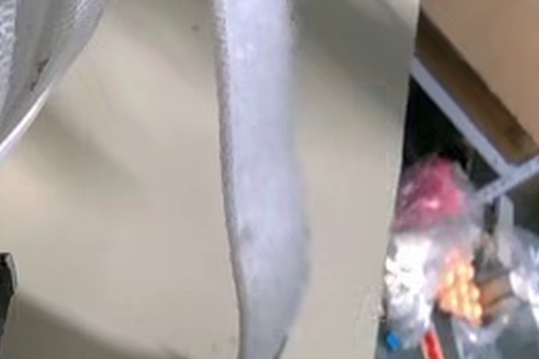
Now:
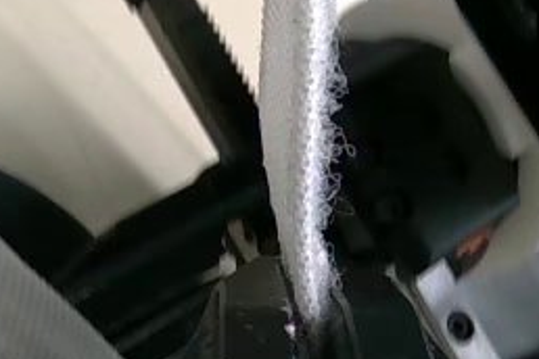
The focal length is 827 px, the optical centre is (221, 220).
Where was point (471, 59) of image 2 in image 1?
out of view
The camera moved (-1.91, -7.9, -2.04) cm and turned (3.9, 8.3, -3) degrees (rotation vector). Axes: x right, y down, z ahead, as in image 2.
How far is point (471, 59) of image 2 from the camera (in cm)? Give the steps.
Same point in image 1: out of view, so can't triangulate
Depth by eye ≈ 14.1 cm
